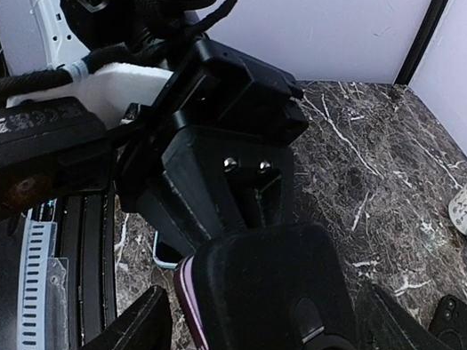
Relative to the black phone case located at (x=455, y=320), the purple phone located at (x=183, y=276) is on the left in the image.
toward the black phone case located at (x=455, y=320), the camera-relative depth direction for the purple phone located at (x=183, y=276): farther
